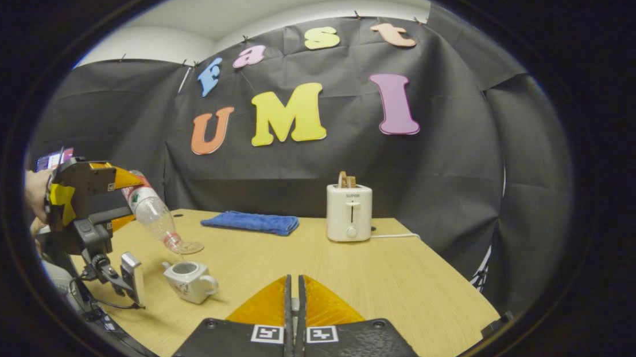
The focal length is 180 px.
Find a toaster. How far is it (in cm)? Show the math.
Pixel: (349, 212)
Edge pixels: (326, 212), (371, 212)
Size in the image = 371 - 326 = 45 px
Physical size ~ 12.3 cm
Distance from the camera = focal length * physical size / size in the image = 180 * 12.3 / 45 = 49.2 cm
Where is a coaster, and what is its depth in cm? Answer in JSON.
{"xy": [190, 247], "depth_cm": 41.8}
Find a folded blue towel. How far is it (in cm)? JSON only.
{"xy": [250, 221], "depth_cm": 63.8}
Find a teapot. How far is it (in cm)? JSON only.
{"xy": [190, 278], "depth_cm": 19.7}
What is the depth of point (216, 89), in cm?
89.1
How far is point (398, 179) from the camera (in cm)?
61.3
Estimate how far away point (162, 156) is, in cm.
98.1
